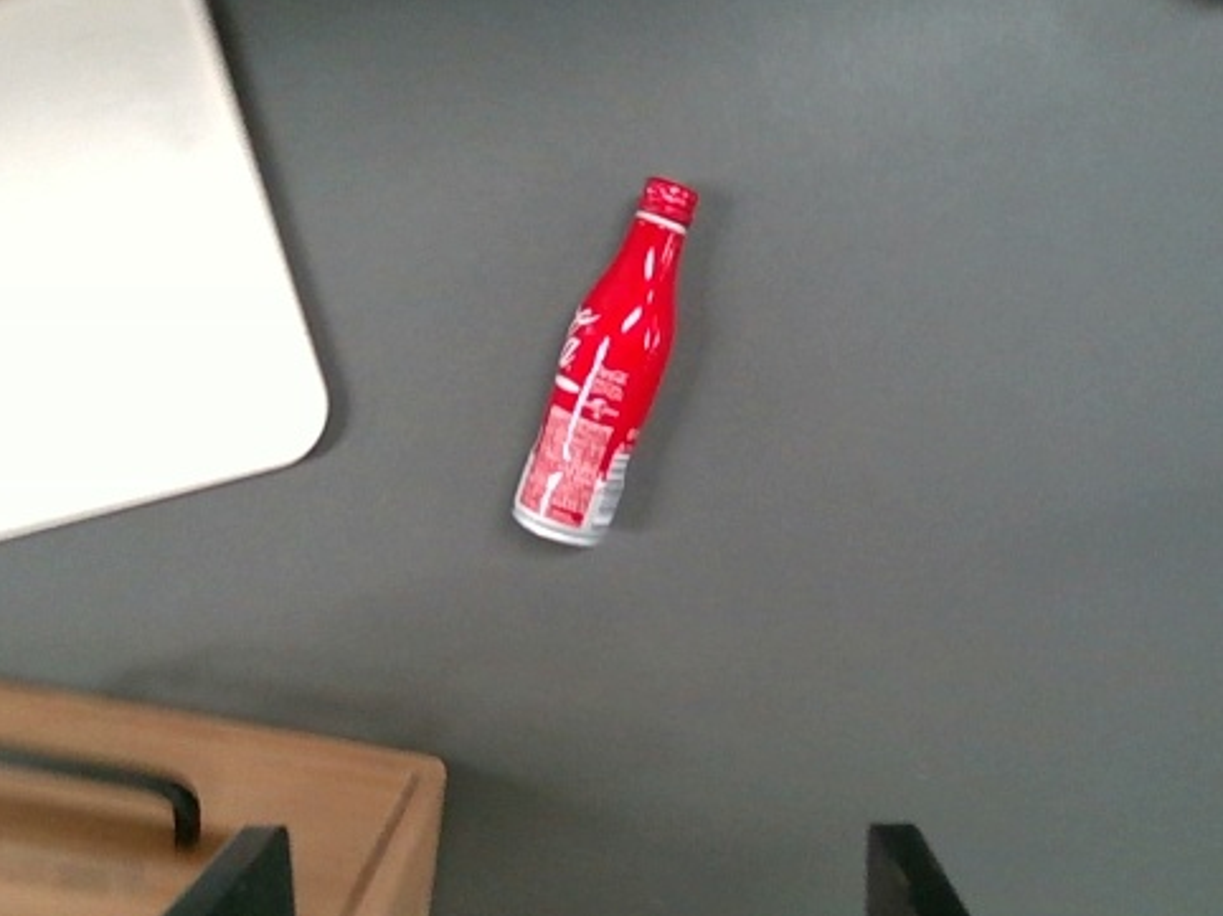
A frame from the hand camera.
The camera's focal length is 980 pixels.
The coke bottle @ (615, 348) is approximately 2 in in width.
